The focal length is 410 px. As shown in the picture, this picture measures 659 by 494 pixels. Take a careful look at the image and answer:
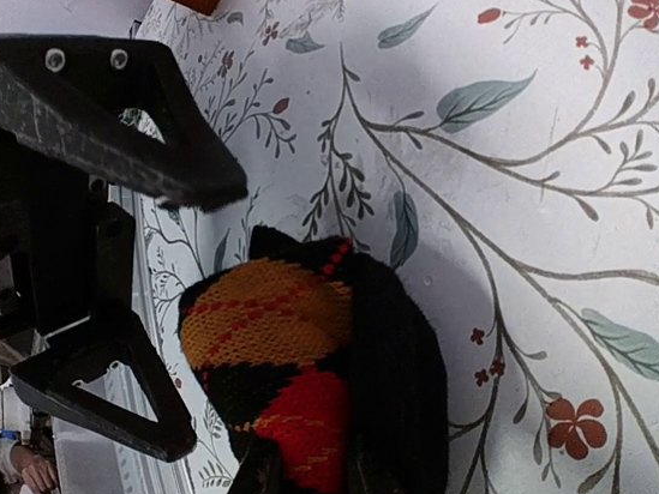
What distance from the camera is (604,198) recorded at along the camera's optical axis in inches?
3.12

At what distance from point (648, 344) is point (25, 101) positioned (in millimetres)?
147

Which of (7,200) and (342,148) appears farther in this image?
(342,148)

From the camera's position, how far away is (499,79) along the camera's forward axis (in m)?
0.102

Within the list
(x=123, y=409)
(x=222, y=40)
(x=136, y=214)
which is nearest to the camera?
(x=123, y=409)

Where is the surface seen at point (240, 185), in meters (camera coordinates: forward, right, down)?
(0.082, -0.018, -0.013)

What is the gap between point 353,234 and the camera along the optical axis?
0.440 feet

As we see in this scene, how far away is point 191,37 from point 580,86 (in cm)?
29.8

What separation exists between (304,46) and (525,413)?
6.63 inches

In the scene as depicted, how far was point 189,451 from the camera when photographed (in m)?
0.123

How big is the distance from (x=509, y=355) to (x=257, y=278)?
0.213 feet

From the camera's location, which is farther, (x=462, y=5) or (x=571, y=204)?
(x=462, y=5)

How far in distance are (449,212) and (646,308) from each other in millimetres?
58

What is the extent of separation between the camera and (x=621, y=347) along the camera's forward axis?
0.072 metres

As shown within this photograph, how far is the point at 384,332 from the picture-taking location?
96 millimetres

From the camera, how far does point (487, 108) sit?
104mm

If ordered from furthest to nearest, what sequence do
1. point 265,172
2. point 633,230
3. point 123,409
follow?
1. point 265,172
2. point 123,409
3. point 633,230

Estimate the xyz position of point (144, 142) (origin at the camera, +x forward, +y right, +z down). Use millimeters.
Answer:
(76, -38, -21)

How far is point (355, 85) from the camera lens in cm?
14.3

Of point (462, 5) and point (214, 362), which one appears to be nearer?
point (214, 362)

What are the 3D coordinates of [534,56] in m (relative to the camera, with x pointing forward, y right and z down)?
(0.095, 0.057, -0.052)

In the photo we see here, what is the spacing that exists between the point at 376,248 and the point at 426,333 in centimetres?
3.3

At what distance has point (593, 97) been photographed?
8.2cm
